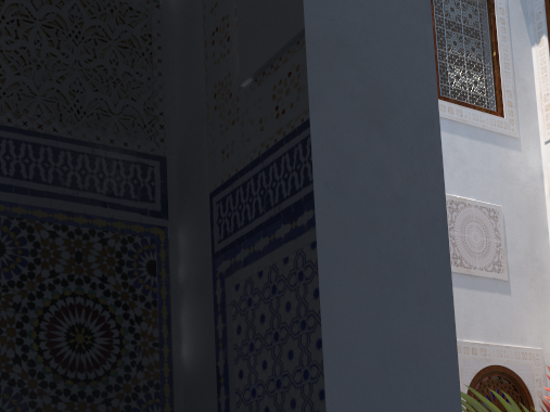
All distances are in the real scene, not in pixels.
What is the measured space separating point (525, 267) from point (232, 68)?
579 cm

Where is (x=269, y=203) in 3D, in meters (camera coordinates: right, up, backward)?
(-0.01, 0.00, -1.19)

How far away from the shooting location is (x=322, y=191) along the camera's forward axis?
830 millimetres

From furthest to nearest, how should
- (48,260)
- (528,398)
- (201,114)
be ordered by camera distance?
1. (528,398)
2. (201,114)
3. (48,260)

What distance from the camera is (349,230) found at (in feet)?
2.73

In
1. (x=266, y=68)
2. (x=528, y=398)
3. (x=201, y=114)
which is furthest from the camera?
(x=528, y=398)

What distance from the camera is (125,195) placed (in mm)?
1428

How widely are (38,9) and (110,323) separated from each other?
0.46 m

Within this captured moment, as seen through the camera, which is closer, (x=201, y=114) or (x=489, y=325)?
(x=201, y=114)

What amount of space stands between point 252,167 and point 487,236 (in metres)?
5.63

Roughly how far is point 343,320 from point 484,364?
18.8 feet

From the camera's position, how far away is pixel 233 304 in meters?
1.24

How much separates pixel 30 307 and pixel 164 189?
0.28m

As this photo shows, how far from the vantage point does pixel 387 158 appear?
2.89 feet

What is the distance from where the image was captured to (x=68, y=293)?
1.33 meters

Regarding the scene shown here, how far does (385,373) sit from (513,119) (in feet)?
21.8

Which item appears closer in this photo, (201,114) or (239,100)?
(239,100)

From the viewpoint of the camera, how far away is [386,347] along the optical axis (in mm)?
812

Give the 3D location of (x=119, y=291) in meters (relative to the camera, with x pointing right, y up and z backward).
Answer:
(-0.22, -0.12, -1.37)

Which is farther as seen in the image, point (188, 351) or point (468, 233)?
point (468, 233)

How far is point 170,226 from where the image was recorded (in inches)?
57.1

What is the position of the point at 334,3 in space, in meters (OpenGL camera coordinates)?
(0.05, 0.18, -0.91)

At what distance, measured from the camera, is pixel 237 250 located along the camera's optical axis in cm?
125
